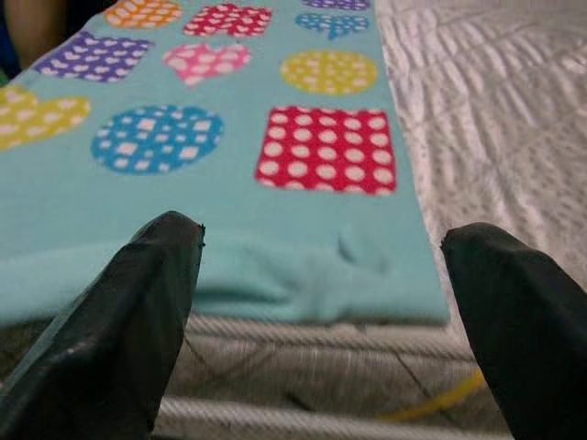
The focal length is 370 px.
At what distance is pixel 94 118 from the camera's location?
41.2 cm

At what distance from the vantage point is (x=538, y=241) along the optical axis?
307 mm

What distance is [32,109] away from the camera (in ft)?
1.371

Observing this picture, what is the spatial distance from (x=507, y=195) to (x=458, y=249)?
0.300 meters

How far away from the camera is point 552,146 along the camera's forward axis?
407 millimetres

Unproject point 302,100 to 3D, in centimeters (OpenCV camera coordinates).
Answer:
(1.1, -14.0, 45.2)

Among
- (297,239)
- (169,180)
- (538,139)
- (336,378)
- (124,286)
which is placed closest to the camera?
(124,286)

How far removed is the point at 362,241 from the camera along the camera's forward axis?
295 millimetres

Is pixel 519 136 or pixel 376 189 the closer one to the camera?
pixel 376 189

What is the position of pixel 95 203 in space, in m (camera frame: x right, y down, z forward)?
(-0.168, -0.010, 0.319)

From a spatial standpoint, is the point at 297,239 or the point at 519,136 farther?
the point at 519,136

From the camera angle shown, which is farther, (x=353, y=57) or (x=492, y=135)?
(x=353, y=57)

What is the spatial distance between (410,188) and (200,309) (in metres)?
0.218

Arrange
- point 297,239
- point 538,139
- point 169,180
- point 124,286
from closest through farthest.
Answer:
point 124,286 → point 297,239 → point 169,180 → point 538,139

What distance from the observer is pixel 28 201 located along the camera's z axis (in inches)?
12.54

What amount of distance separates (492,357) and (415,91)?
46.4 cm

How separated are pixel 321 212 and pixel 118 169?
19.6 centimetres

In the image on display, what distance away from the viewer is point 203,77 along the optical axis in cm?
48.9

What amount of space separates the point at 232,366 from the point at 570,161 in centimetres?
38.9

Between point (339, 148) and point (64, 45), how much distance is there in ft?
1.436

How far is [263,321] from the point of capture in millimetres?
242

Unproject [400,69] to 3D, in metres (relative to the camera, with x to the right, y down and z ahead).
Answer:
(0.152, -0.208, 0.529)

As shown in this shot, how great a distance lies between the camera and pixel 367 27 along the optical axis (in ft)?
2.093
